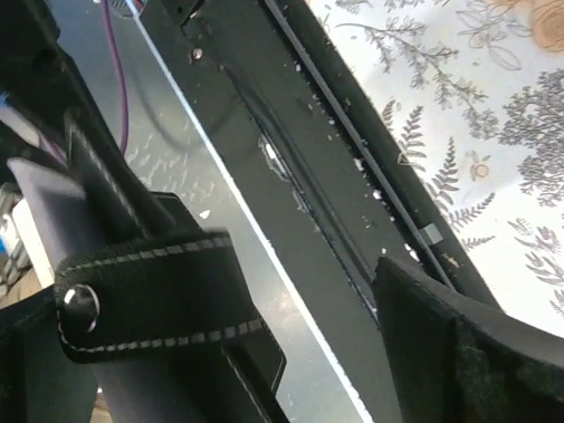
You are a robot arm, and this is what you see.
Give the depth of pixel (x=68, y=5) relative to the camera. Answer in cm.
Approx. 53.3 centimetres
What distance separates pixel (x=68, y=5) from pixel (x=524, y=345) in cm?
Approx. 59.3 centimetres
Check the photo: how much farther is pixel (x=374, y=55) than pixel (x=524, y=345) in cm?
Approx. 25.1 centimetres
